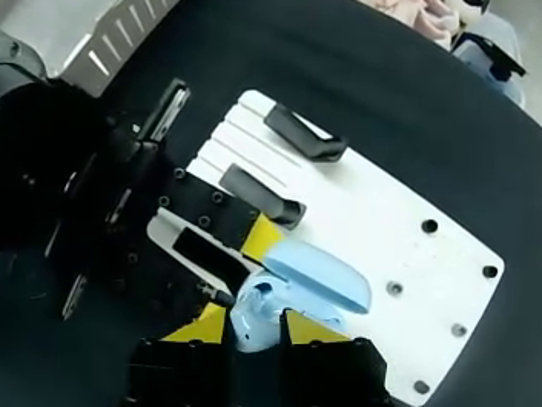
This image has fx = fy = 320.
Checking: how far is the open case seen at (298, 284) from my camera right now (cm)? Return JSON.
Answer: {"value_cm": 11.9}
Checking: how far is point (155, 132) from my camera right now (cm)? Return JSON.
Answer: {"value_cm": 14.4}
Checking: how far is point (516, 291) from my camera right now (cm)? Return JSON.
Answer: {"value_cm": 25.1}
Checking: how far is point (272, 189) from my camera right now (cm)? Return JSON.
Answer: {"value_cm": 26.5}
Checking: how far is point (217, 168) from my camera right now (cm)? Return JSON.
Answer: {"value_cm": 26.9}
